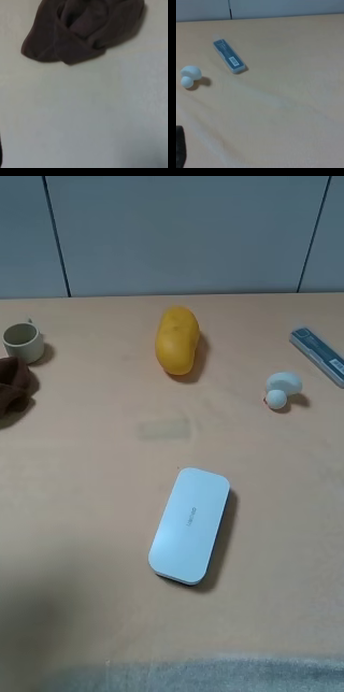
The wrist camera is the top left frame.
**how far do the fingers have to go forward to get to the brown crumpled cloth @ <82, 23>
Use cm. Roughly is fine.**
21

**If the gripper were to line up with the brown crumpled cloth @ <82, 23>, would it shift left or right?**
left

